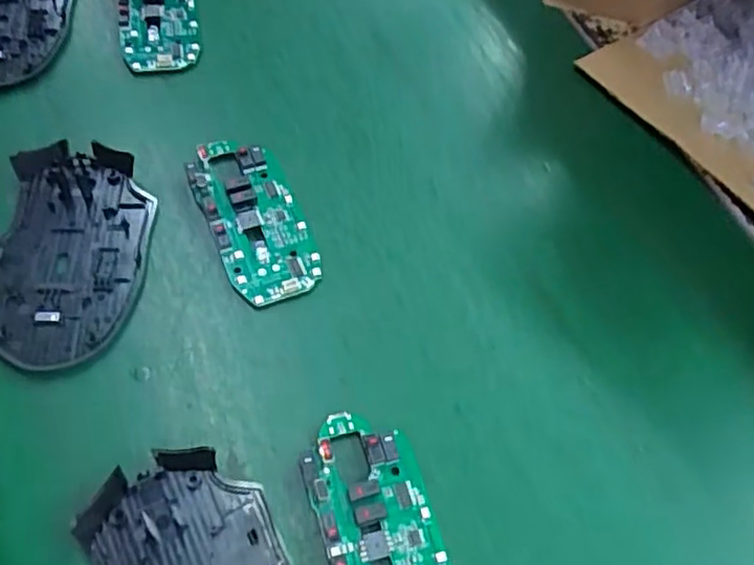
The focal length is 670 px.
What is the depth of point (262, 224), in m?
0.322
